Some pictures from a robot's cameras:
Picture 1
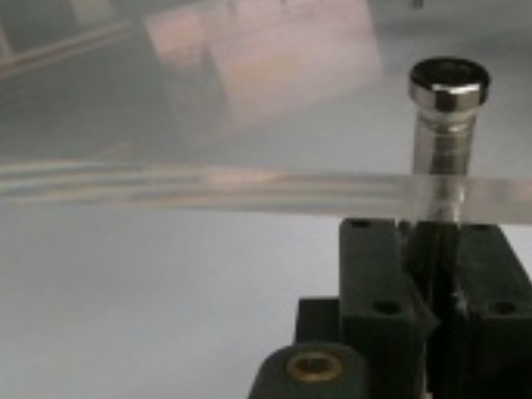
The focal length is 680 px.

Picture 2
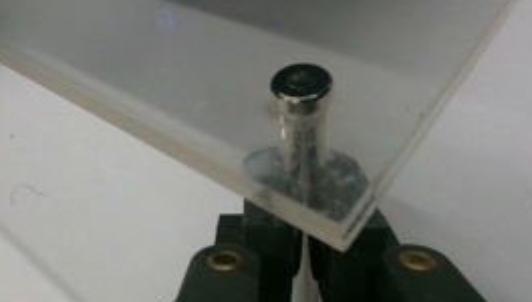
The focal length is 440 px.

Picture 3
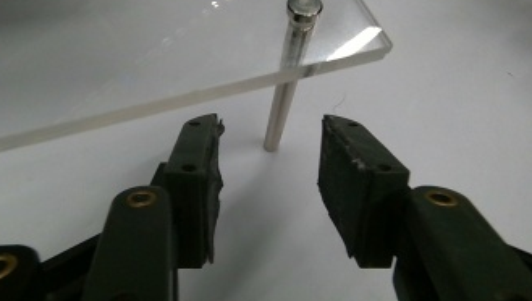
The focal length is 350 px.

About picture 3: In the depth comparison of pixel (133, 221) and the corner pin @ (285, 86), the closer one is pixel (133, 221).
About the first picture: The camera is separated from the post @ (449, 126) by 0.084 m.
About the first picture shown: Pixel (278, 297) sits 0.199 m from the camera.
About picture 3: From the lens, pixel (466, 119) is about 0.176 m away.
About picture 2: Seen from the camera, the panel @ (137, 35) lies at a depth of 0.186 m.
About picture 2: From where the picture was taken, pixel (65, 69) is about 0.184 m away.
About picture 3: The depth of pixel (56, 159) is 0.115 m.
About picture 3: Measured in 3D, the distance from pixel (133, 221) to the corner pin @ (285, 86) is 0.059 m.
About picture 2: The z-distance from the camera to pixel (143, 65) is 0.174 m.
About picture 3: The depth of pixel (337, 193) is 0.092 m.
